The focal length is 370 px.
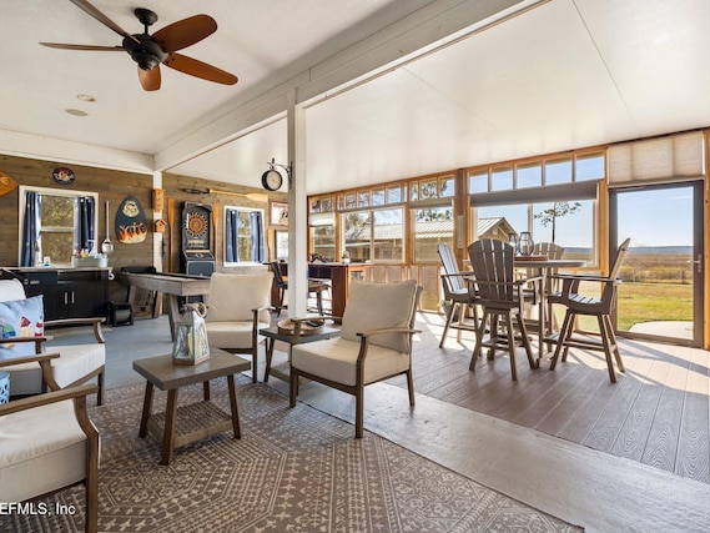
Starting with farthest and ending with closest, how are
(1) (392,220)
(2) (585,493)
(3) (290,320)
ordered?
1. (1) (392,220)
2. (3) (290,320)
3. (2) (585,493)

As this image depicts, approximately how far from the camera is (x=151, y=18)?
2686 millimetres

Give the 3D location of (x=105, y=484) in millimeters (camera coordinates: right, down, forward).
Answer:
(-1187, 1037, 1702)

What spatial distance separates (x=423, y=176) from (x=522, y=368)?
4.65m

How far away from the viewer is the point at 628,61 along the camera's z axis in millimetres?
3167

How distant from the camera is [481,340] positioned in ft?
11.9

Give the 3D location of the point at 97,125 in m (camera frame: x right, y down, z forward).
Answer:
(-3.57, -1.96, 4.97)

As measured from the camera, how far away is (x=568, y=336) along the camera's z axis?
12.5 feet

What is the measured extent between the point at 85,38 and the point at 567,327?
4.96 m

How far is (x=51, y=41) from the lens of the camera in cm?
301

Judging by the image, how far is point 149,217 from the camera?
6.70 metres

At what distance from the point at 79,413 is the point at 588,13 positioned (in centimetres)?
364

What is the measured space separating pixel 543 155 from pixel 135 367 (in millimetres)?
6144

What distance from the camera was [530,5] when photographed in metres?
2.31

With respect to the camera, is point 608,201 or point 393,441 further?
point 608,201

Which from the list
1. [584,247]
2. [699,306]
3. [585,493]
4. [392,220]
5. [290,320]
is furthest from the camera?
[392,220]

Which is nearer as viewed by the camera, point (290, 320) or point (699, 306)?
point (290, 320)

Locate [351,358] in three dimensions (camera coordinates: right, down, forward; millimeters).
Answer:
(-29, 599, 2404)

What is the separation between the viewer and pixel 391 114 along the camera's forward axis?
4.34m

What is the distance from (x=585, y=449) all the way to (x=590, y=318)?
413 cm

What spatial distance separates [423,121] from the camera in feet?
15.0

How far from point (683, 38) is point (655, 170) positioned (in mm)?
2511

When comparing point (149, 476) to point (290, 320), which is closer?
point (149, 476)
